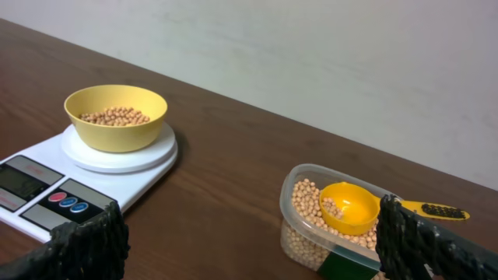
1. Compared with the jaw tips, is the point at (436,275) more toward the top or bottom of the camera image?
The point at (436,275) is closer to the bottom edge than the jaw tips.
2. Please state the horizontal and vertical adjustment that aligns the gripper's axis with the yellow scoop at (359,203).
The alignment correction needed for the yellow scoop at (359,203) in the gripper's frame is 137mm to the right and 129mm down.
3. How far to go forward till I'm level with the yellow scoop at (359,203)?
177mm.
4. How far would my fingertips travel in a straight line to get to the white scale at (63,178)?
Distance is 277mm.
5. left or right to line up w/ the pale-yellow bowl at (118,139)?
Easy: left.
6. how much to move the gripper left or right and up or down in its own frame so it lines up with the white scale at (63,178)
To center the white scale at (63,178) on the tool axis, the gripper moves 207mm to the left and 86mm down.
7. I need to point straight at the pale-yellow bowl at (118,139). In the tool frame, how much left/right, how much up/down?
It's 150mm to the left and 52mm down in the gripper's frame.
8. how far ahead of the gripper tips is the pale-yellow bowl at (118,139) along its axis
193mm in the pointing direction.
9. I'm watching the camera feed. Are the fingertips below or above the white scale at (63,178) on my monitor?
In the camera image, the fingertips are below the white scale at (63,178).
